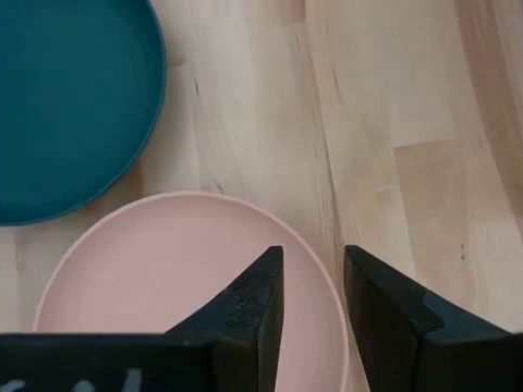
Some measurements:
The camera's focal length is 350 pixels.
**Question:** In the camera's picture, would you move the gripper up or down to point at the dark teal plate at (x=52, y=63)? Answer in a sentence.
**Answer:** It's up.

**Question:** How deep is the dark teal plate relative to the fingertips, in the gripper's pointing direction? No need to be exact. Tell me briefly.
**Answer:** 18cm more.

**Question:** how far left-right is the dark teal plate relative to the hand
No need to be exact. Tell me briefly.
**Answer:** Roughly 18cm left.

